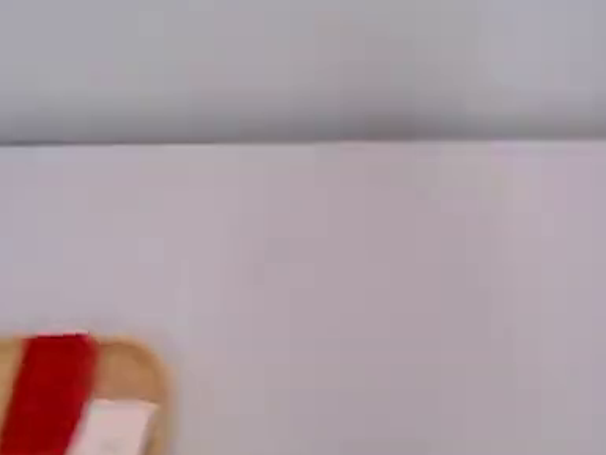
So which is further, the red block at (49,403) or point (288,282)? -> Point (288,282) is more distant.
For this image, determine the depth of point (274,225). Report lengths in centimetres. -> Its depth is about 38.5 centimetres.
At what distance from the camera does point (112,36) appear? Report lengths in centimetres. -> Approximately 41.5 centimetres.
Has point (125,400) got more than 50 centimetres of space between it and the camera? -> no
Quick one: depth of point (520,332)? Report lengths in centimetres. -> The depth is 32.1 centimetres.
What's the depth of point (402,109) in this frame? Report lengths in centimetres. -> It's about 44.1 centimetres away.
